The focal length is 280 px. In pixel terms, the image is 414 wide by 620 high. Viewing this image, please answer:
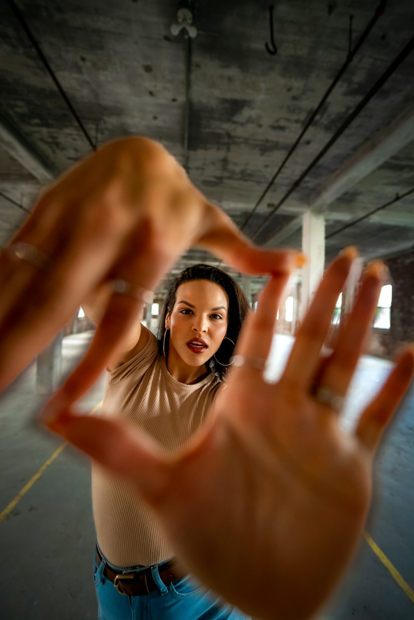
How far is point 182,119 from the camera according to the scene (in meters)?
2.75

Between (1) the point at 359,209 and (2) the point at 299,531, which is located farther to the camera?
(1) the point at 359,209

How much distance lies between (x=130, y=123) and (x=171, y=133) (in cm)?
42

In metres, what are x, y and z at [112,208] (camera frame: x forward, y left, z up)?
(0.21, 0.07, 0.08)

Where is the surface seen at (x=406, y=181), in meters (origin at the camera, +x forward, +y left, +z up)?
(3.70, -2.62, 1.69)

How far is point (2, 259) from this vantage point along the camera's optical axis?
0.69ft

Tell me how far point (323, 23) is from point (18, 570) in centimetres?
372

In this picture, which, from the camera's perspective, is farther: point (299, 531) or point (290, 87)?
point (290, 87)

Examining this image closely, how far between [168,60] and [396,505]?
381 cm

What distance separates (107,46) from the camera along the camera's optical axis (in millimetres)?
2006

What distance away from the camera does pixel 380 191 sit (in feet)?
13.3

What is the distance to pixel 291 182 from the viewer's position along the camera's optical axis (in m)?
3.79

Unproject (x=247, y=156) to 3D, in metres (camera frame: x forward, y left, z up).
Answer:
(3.31, -0.47, 1.80)

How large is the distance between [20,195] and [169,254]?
5.58m

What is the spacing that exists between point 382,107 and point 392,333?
756 cm

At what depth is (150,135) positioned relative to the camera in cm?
298

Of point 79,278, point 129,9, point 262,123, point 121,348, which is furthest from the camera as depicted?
point 262,123

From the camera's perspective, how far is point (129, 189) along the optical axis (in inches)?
8.5

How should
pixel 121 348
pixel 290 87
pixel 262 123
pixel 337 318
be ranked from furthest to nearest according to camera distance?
pixel 262 123 > pixel 290 87 > pixel 337 318 > pixel 121 348

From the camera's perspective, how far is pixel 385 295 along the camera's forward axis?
845 centimetres

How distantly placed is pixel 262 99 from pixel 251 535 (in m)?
3.03

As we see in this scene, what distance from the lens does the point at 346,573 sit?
265mm
